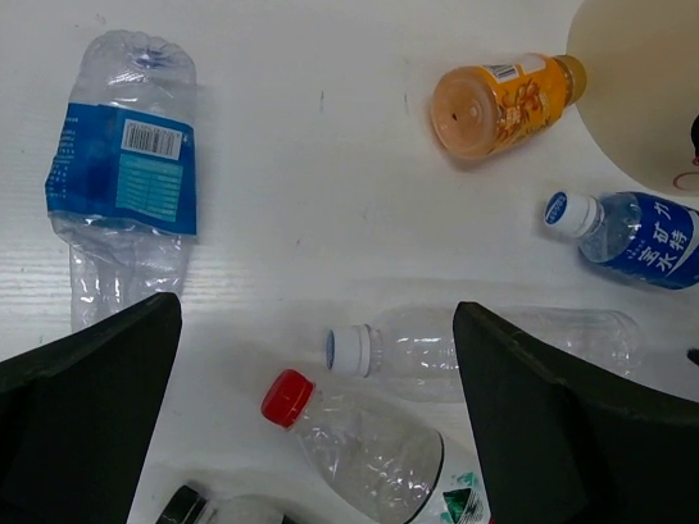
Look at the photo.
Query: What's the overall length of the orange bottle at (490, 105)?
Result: 118 mm
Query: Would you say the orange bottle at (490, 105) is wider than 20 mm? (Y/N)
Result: Y
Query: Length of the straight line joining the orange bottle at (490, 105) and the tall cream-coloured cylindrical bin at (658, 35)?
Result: 134 mm
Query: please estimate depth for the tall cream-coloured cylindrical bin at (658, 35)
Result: 338 mm
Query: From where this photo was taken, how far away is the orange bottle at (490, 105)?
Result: 319 mm
